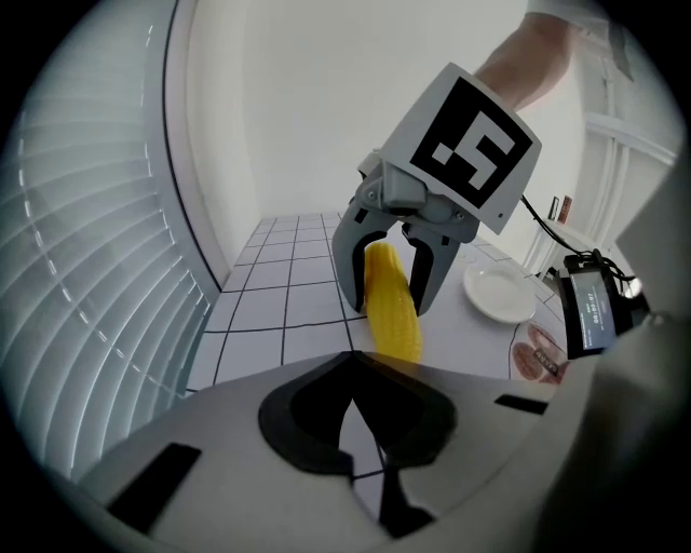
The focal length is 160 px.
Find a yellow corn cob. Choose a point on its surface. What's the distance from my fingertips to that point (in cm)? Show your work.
Where the fingertips would meet: at (358, 349), depth ≈ 11.0 cm
Yellow corn cob: at (392, 315), depth ≈ 13.1 cm
Ahead = object depth − fingertip depth = 13.1 − 11.0 = 2.1 cm
Right of the fingertips ≈ 2.9 cm
Down from the fingertips ≈ -1.9 cm
Total distance = √(ahead² + right² + down²) = √(2.1² + 2.9² + (-1.9)²) = 4.1 cm
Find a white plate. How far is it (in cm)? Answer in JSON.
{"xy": [495, 288], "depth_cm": 20.1}
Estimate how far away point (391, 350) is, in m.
0.127
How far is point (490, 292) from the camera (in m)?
0.196
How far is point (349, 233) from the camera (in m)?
0.128
